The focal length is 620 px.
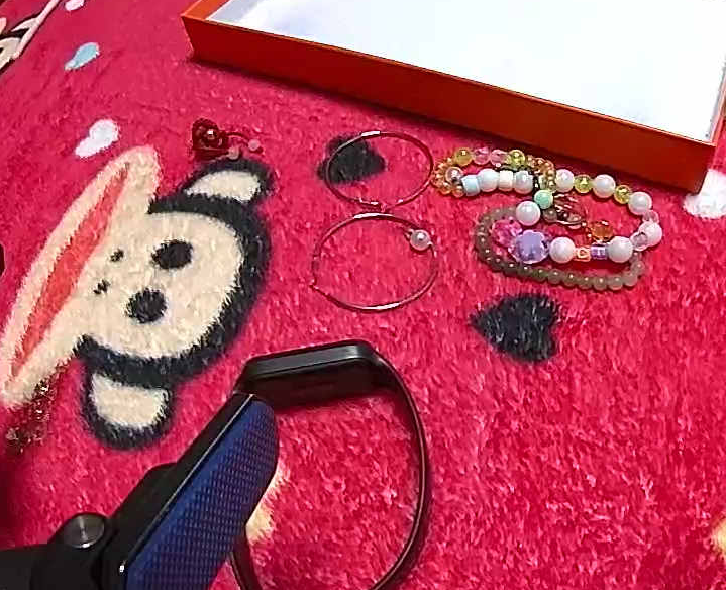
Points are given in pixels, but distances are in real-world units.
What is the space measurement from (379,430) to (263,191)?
12.9 centimetres

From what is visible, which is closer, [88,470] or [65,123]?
[88,470]

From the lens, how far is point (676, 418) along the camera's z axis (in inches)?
7.11

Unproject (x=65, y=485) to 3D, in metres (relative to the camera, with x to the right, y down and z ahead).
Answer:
(-0.118, 0.074, 0.212)

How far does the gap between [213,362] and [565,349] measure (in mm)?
129

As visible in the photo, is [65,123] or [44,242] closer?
[44,242]

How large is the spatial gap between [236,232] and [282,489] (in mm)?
116

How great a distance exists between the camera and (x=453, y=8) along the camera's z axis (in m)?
0.34

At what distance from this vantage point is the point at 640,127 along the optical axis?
0.23 m

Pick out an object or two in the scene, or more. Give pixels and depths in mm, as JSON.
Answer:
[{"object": "orange box", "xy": [432, 88], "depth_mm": 271}, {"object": "black wristband", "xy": [351, 487], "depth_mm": 193}, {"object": "small red ornament", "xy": [215, 136], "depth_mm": 295}, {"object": "gold trinket", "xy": [33, 411], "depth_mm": 234}]

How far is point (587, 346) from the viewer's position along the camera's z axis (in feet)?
0.68

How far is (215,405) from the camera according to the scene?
8.65 inches

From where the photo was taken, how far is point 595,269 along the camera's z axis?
0.23m

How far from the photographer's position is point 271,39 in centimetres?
30.7

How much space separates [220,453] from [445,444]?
10.9cm

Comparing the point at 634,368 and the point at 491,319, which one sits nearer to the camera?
the point at 634,368

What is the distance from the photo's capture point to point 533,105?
24.7 centimetres

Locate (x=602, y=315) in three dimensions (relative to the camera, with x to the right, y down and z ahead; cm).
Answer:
(8.6, 0.9, 21.4)
